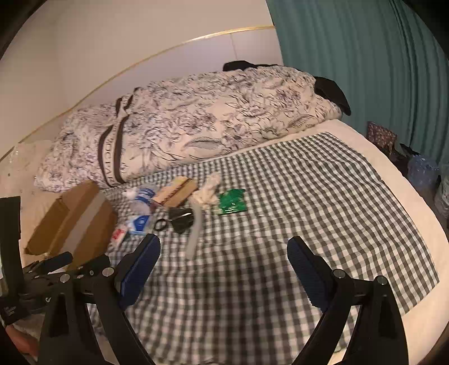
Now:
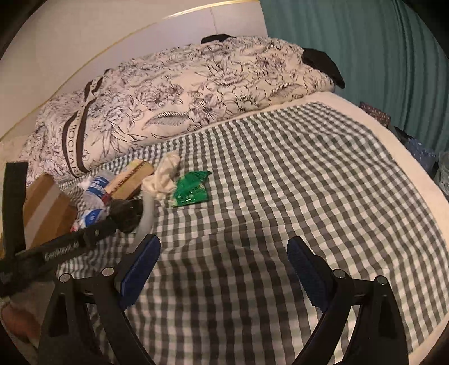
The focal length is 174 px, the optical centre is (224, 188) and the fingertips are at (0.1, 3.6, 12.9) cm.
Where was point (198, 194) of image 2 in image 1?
[238, 206]
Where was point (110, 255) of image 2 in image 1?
[164, 251]
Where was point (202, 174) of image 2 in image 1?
[239, 191]
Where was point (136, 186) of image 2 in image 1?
[183, 198]
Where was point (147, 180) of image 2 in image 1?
[196, 194]
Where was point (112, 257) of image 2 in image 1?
[166, 252]
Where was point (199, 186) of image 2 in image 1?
[239, 200]
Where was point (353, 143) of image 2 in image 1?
[351, 168]
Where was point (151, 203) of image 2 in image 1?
[199, 212]
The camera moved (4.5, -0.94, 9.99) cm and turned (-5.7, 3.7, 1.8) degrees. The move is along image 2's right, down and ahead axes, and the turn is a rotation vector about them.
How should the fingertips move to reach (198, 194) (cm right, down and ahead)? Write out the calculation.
In image 1: (238, 206)
Lens distortion: small
With the camera's turn undone = (238, 206) rotated by (5.7, -3.7, -1.8) degrees = (227, 188)
Parallax in x = 227 - 198 = 29 px
Pixels from centre = 227 - 224 = 3 px
Depth = (focal length * move right - pixels from centre * move ahead) / parallax = (174 * 4.5 - 3 * 9.99) / 29 = (783 - 29.97) / 29 = 753.03 / 29 = 26.0 cm
Right of the camera = (x - centre x) * depth / focal length = (198 - 224) * 26.0 / 174 = -3.9 cm
Down from the camera = (y - centre y) * depth / focal length = (194 - 188) * 26.0 / 174 = 0.9 cm
From the fingertips = (right, down, depth) - fingertips = (-3.9, 0.9, 26.0) - (0.1, 3.6, 12.9) = (-4.0, -2.7, 13.1) cm
If I closed now, would that point be between the fingertips? no
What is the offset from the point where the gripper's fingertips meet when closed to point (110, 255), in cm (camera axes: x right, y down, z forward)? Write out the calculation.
In image 1: (164, 251)
Lens distortion: too large to triangulate
Depth by eye: about 21.6 cm
Right of the camera: about -18.1 cm
Down from the camera: about 10.6 cm
From the fingertips = (right, down, depth) - fingertips = (-18.1, 10.6, 21.6) - (0.1, 3.6, 12.9) = (-18.2, 7.0, 8.7) cm
If I closed now, would that point be between the fingertips? no
